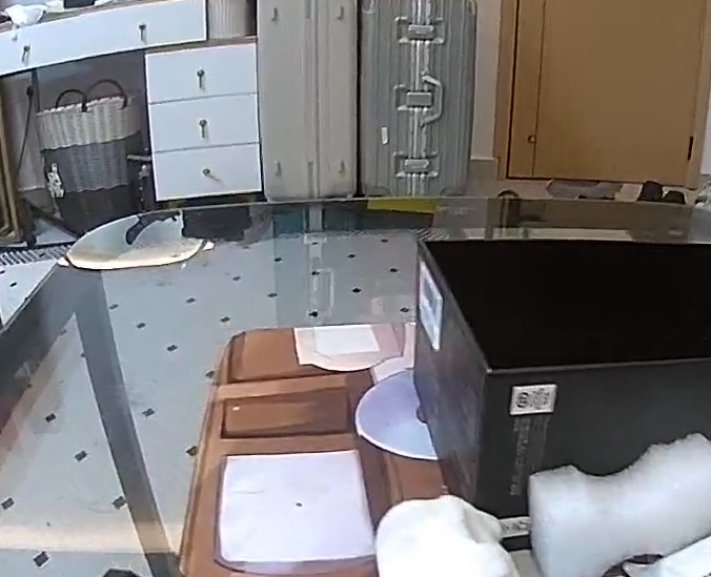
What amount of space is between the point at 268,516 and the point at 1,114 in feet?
7.491

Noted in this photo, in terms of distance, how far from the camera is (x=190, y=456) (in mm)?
269

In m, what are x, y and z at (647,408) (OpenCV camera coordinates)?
(0.093, 0.037, 0.190)

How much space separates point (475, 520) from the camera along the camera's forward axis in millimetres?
181

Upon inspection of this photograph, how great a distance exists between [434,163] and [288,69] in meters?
0.534

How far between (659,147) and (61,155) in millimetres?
2327

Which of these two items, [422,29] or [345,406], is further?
[422,29]

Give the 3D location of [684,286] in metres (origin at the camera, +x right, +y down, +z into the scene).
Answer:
(0.169, -0.005, 0.305)

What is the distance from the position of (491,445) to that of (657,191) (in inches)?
81.87

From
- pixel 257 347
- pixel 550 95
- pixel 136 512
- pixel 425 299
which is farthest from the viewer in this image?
pixel 550 95

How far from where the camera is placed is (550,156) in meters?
2.515

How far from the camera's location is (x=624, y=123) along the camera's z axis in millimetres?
2459

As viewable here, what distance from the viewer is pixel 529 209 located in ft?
2.056

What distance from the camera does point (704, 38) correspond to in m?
2.304

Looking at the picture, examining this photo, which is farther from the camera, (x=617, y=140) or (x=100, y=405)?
(x=617, y=140)

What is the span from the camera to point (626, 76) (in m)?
2.377

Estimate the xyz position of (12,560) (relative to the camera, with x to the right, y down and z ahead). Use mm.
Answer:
(-139, 100, 212)

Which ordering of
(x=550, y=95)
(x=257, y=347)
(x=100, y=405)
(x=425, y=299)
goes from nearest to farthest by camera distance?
(x=425, y=299) < (x=100, y=405) < (x=257, y=347) < (x=550, y=95)

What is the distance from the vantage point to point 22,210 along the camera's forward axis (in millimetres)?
2159

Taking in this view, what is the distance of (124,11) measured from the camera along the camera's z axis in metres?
1.752

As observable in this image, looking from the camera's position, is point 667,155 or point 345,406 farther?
point 667,155

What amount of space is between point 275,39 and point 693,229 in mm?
1525

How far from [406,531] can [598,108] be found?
8.491ft
